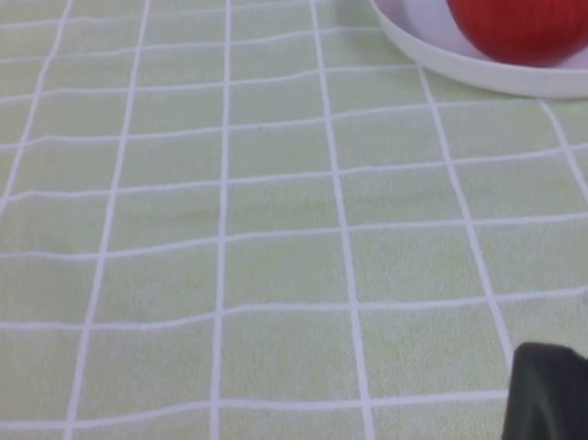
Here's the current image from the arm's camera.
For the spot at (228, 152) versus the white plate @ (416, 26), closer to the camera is the spot at (228, 152).
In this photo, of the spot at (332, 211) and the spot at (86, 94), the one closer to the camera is the spot at (332, 211).
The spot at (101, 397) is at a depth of 0.260 meters.
